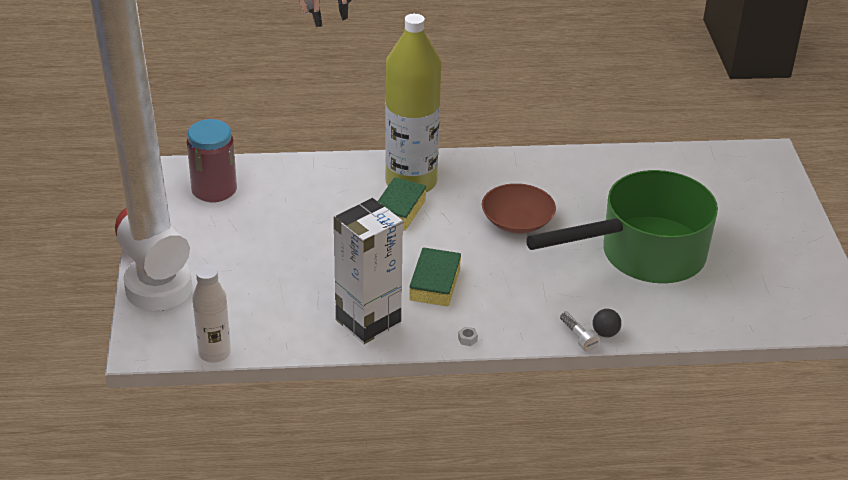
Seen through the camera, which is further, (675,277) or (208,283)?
(675,277)

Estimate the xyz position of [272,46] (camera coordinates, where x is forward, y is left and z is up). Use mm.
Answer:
(4374, 468, 598)

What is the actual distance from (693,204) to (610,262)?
0.170 m

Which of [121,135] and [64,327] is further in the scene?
[64,327]

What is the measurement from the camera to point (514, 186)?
91.81 inches

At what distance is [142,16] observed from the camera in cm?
449.5

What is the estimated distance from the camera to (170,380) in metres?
2.033

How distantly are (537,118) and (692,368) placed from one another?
1065 millimetres

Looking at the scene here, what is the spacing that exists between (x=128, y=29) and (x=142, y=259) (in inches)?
14.70

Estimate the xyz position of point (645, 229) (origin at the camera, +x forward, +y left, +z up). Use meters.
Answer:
(2.291, -0.359, 0.017)

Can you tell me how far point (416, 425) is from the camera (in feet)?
10.361

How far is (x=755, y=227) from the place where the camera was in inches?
90.87

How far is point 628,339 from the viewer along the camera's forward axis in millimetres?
2095

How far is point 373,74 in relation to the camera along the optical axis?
13.991 ft

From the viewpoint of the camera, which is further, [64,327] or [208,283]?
[64,327]

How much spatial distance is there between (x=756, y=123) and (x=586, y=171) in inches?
72.49

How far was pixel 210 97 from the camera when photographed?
4149mm
